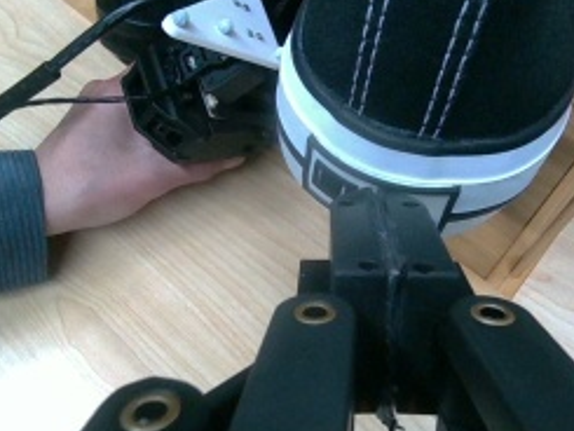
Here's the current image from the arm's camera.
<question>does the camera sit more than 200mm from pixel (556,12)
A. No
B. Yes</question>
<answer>A.</answer>
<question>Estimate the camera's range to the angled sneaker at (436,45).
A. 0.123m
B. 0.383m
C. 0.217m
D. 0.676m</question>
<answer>A.</answer>
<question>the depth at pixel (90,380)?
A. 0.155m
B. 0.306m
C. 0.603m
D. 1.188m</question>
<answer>B.</answer>
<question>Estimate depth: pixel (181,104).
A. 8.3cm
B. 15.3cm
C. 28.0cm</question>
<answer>C.</answer>
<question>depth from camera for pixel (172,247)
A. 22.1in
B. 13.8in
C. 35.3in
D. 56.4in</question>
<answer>B.</answer>
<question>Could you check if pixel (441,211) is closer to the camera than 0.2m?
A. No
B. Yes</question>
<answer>B.</answer>
